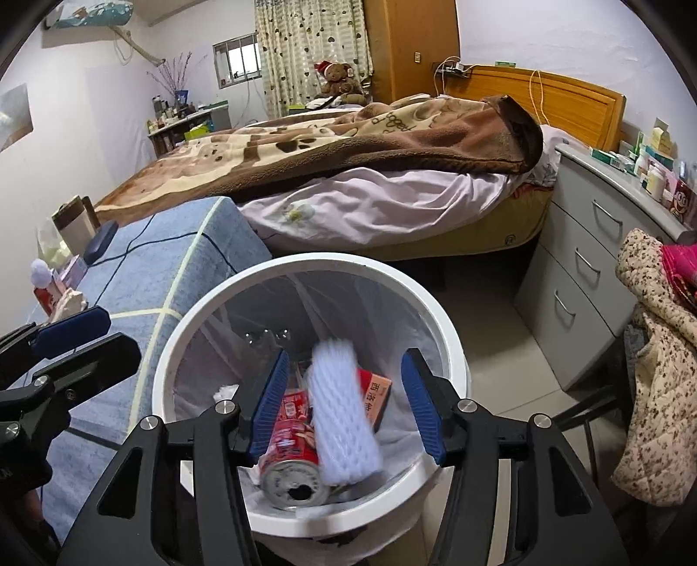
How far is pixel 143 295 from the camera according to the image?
10.11 inches

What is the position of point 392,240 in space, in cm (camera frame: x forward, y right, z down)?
(54.2, 10.4, -10.0)

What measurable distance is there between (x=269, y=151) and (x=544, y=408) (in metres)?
1.157

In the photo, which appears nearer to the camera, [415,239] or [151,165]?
[415,239]

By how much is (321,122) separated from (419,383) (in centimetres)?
130.6

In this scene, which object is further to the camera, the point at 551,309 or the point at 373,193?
the point at 551,309

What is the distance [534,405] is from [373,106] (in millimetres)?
1146

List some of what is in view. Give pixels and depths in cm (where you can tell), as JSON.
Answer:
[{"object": "red carton", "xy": [376, 401], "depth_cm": 23.5}, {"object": "white foam mesh sleeve", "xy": [344, 414]}, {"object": "clear liner", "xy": [412, 329]}]

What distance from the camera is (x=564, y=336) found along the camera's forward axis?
541mm

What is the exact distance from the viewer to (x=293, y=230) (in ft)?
1.740

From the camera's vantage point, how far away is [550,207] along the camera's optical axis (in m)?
0.531

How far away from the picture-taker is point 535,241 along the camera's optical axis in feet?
2.084

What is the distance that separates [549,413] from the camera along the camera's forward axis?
1.682 feet

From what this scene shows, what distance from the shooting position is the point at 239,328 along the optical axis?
262mm

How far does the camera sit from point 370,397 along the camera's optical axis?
23.7 cm

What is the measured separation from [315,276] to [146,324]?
0.617 ft

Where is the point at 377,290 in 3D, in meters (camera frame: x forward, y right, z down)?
(0.243, 0.032, 0.001)

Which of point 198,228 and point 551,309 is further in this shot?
point 551,309
